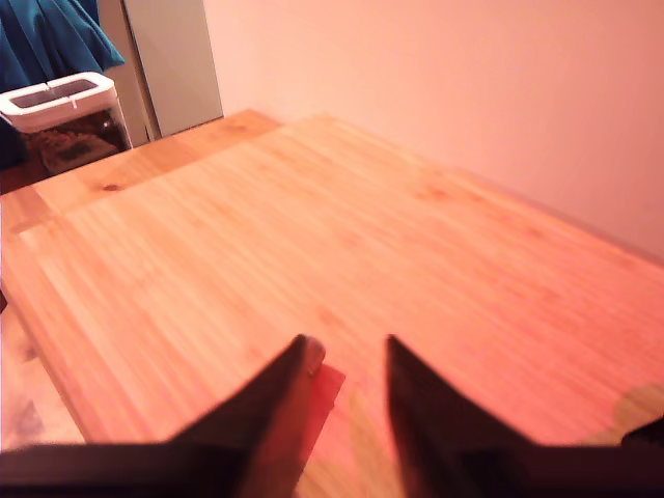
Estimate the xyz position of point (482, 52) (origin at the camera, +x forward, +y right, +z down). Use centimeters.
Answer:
(42.1, 12.8, -17.5)

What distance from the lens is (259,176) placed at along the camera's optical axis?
1.157 ft

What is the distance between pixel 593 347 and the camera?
0.764 ft

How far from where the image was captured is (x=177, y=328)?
24.1cm

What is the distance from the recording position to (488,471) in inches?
2.47

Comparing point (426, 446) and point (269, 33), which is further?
point (269, 33)

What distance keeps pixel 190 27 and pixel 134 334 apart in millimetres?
1857

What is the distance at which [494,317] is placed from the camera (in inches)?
9.75

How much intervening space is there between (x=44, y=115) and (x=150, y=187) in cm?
50.5

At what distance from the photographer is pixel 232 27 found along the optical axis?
0.712m

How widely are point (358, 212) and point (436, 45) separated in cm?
22.9

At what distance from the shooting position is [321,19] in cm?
55.2

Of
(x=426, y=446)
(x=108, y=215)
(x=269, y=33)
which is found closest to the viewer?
(x=426, y=446)

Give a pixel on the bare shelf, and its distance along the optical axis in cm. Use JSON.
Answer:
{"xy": [312, 238], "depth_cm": 29.8}

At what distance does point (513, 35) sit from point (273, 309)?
313 millimetres

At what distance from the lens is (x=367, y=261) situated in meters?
0.281

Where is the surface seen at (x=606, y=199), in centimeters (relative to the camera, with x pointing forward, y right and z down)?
(39.1, 22.1, -4.1)

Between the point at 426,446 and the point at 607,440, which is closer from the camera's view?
the point at 426,446
